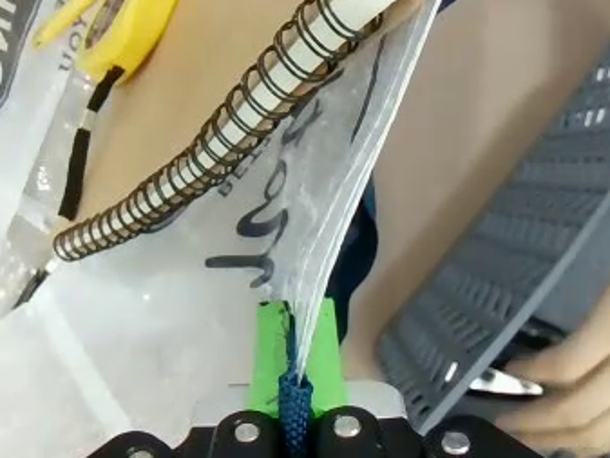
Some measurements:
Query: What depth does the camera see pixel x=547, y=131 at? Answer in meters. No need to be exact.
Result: ~0.36 meters
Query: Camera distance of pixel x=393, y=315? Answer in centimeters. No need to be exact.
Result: ~37 centimeters
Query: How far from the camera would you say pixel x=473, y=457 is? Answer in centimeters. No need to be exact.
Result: ~9 centimeters
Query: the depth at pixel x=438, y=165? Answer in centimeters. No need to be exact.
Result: ~36 centimeters
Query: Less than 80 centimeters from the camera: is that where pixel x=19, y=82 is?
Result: yes
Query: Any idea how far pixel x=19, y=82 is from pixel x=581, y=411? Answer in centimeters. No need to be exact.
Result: ~32 centimeters
